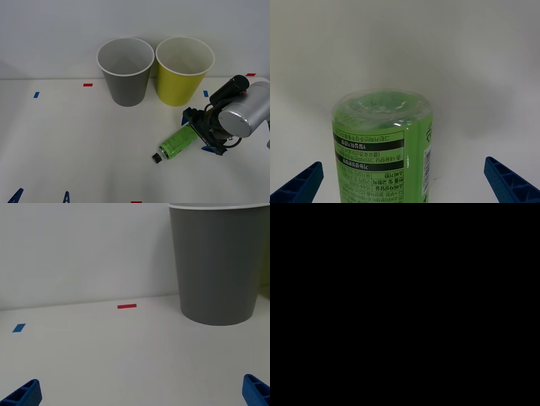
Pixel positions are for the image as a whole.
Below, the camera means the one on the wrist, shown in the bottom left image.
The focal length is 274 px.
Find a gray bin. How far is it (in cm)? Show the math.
Location: (221, 260)
Opposite edges: (175, 260), (266, 260)
Size in pixels = 266 - 175 = 91 px
Real size ≈ 16.8 cm
Depth = focal length × real size / size in pixels = 274 × 16.8 / 91 = 50.6 cm
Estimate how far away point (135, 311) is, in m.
0.623
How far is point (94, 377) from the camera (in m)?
0.422
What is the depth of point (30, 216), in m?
0.581
